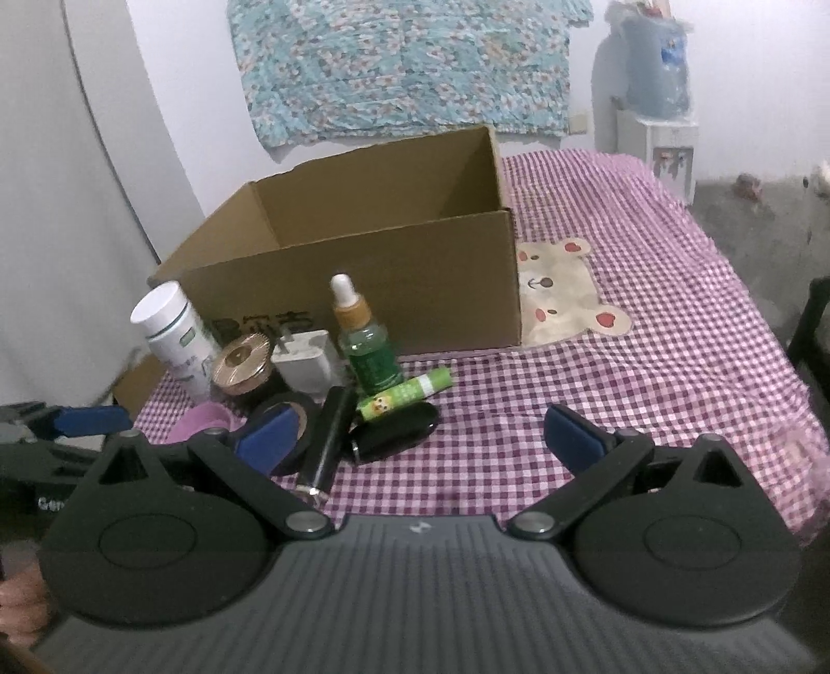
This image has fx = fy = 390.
Should the white bottle seen at column 180, row 340 be slid right or left to be centred horizontally, assuming the camera doesn't move? -> right
Considering only the image's vertical axis, to reach the cardboard box seen at column 321, row 219, which way does the white bottle seen at column 180, row 340 need to move? -> up
Which way must the cardboard box seen at column 321, row 219 move to reach the purple checked cloth seen at column 699, row 363, left or right? -> right
In the picture, would the green dropper bottle seen at column 364, row 340 be moved right or left to get to the white bottle seen at column 180, row 340? -> left
Is the green dropper bottle seen at column 364, row 340 under 0.02 meters wide? -> no
